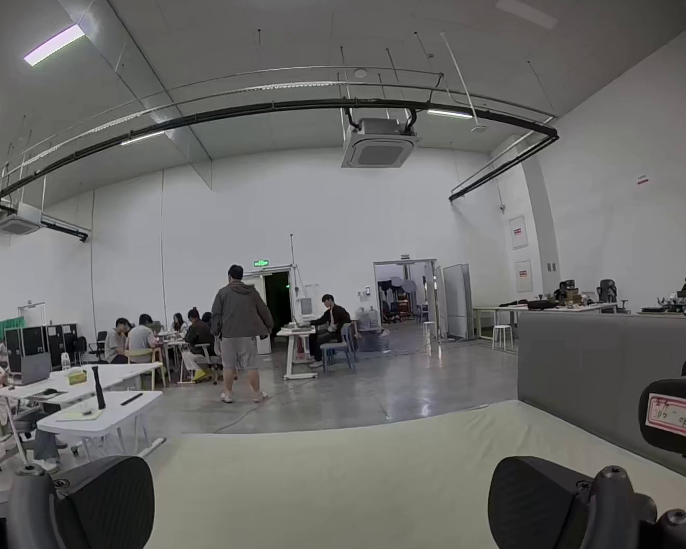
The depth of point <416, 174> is 26.1 feet.
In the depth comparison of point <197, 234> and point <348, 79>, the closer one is point <348, 79>.
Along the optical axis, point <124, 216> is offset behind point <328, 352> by 5.5 feet.
